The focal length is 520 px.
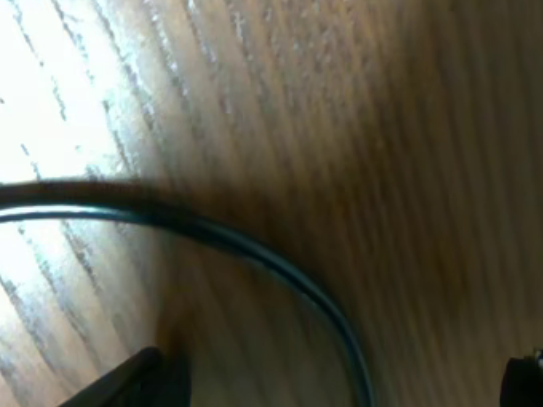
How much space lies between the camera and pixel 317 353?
0.342ft

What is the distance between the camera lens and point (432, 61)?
85 millimetres

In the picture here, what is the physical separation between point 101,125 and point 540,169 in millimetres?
78

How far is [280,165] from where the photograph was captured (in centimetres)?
9.0

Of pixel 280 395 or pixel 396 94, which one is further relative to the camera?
pixel 280 395

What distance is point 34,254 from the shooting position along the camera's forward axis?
0.303ft

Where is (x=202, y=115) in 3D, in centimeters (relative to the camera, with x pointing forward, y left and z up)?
(8.6, 1.1, 1.4)

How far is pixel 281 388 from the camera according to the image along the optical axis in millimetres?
107

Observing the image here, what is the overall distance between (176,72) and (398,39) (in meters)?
0.036

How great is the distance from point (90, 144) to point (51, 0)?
0.021 meters

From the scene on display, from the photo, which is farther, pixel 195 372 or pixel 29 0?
pixel 195 372

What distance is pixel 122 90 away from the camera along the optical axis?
84 mm

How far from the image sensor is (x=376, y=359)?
0.107m

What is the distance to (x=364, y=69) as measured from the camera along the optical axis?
3.33 inches

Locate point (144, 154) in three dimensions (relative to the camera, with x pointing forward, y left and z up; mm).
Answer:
(88, 20, 8)

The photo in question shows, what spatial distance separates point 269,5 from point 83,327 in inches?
2.54

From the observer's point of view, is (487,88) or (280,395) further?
(280,395)

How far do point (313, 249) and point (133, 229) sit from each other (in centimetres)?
3.1

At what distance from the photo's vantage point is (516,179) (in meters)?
0.094

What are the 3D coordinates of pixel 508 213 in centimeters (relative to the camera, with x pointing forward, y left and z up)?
(9.7, -4.7, -0.2)

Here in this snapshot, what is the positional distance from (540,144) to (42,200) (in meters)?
0.087
